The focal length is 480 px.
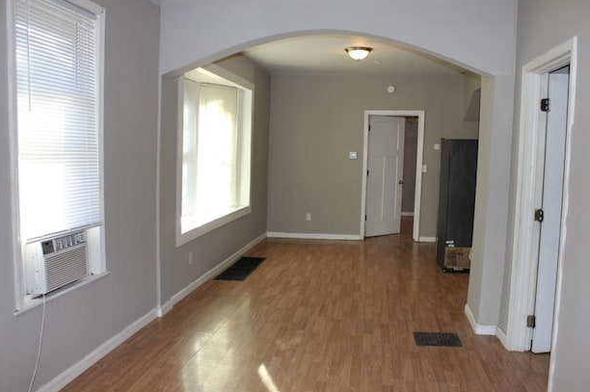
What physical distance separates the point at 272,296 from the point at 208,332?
1.06 meters

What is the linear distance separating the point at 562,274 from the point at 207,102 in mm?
4363

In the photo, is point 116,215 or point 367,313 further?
point 367,313

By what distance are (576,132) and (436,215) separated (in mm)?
5236

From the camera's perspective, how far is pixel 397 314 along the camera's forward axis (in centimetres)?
417

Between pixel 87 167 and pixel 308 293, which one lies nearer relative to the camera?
pixel 87 167

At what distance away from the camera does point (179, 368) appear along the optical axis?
3047 mm

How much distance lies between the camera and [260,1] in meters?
3.63

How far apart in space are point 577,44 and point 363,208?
208 inches

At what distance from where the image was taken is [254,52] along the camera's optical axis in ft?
19.2

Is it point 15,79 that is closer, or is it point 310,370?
point 15,79

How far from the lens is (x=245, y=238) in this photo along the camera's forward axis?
6.57 metres

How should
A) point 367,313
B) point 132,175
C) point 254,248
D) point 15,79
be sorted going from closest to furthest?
point 15,79
point 132,175
point 367,313
point 254,248

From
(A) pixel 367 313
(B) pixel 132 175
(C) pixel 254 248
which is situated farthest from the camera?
(C) pixel 254 248

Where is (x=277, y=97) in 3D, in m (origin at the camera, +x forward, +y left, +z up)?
(7.60, 0.28, 1.56)

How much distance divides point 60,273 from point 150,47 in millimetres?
1866

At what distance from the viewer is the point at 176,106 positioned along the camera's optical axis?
4124 mm

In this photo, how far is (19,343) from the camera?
94.8 inches

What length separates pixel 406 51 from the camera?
550cm

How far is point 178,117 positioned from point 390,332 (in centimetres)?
252

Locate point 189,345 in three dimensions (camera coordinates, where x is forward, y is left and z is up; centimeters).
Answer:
(342, 75, -107)

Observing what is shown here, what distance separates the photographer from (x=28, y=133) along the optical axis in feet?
7.94

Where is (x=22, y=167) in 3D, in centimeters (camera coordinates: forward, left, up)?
(239, 135, 14)
